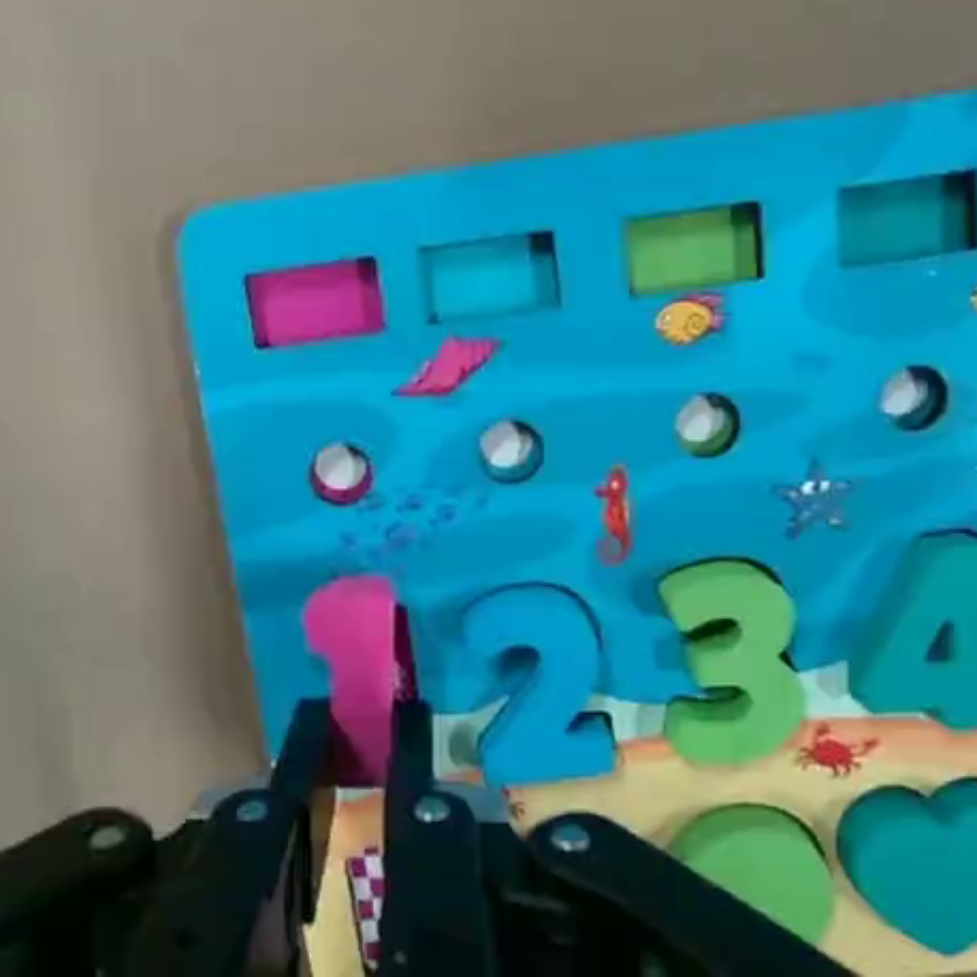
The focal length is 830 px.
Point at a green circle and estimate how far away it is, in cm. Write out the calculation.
Position in the image: (745, 847)
Endpoints: (700, 817), (832, 899)
Span in pixels = sqrt((832 - 700)^2 + (899 - 817)^2) = 155 px
Real span ≈ 3.1 cm
Depth = focal length * real span / span in pixels = 830 * 3.1 / 155 = 16.6 cm
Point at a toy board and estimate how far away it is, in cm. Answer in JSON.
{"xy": [666, 455], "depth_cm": 15.7}
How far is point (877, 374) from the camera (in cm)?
15.3
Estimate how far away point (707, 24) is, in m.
0.15
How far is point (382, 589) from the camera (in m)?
0.15
